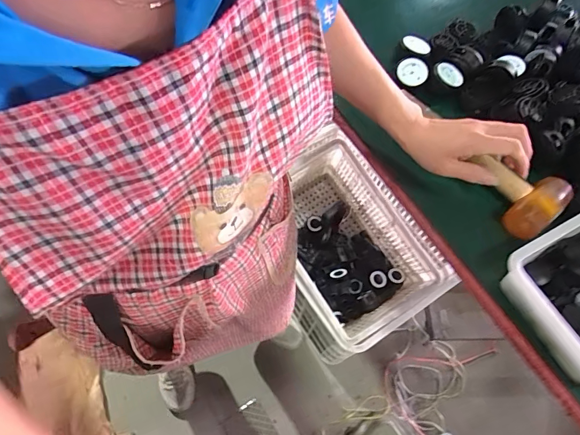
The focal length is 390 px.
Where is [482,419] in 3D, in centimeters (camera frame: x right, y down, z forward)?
(64.5, 67.6, 130.4)

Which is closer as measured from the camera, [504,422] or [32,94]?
[32,94]

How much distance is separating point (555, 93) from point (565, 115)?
4.4 cm

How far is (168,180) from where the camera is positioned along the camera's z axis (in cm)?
23.4

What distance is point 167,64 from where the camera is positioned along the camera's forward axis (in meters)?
0.19

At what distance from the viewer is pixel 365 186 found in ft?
3.36

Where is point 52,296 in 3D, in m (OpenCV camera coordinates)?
(-0.150, 0.050, 0.245)

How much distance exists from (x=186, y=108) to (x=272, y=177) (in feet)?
0.31

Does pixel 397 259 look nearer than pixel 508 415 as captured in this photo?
Yes

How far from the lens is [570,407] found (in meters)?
0.46

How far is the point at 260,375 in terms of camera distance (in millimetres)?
1248

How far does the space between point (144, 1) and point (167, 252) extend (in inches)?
6.68

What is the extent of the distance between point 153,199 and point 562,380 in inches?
20.50

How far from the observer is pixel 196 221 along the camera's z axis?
275mm

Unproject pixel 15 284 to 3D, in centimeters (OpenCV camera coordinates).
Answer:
(-16.1, 3.9, 22.7)

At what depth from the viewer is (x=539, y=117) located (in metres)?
0.54

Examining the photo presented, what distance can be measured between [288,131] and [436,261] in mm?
932

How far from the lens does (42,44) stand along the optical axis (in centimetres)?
15.4

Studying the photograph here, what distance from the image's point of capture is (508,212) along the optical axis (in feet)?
1.72

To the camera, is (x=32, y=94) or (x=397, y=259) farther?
(x=397, y=259)

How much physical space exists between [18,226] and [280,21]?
0.19 meters

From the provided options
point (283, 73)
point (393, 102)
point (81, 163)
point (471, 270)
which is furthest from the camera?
point (471, 270)

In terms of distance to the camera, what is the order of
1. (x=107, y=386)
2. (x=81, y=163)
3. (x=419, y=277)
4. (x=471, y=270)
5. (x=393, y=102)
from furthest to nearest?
(x=107, y=386)
(x=419, y=277)
(x=471, y=270)
(x=393, y=102)
(x=81, y=163)
